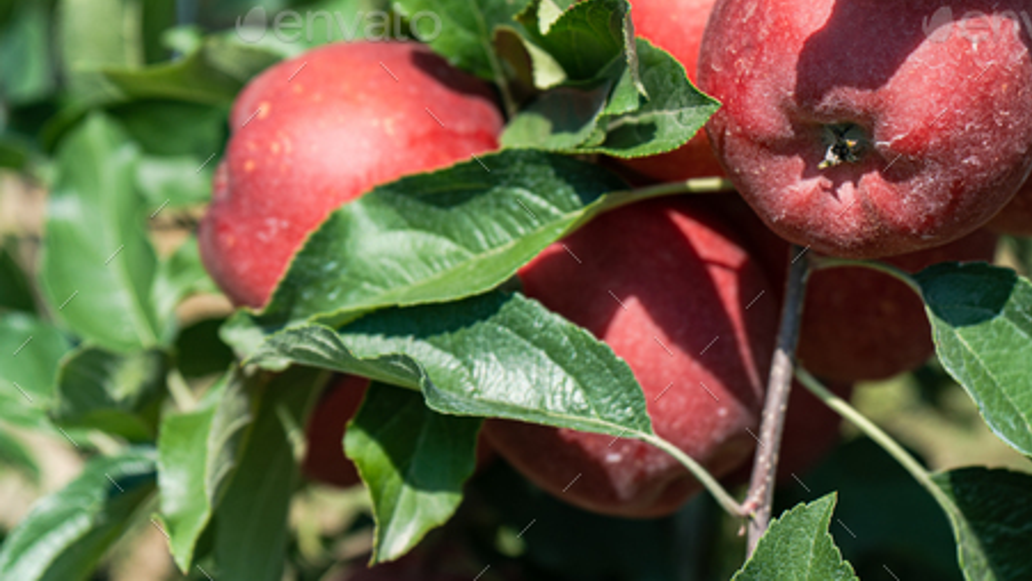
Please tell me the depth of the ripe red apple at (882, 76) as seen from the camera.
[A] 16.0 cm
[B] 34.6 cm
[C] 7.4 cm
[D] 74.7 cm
B

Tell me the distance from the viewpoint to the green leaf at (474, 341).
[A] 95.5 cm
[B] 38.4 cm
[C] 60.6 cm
B

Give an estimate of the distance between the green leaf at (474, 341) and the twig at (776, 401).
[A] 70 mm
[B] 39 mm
A

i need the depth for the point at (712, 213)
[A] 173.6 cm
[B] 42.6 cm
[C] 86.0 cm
B

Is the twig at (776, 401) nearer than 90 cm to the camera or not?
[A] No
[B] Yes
B

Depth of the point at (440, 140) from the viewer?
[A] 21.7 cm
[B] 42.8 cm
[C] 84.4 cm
B

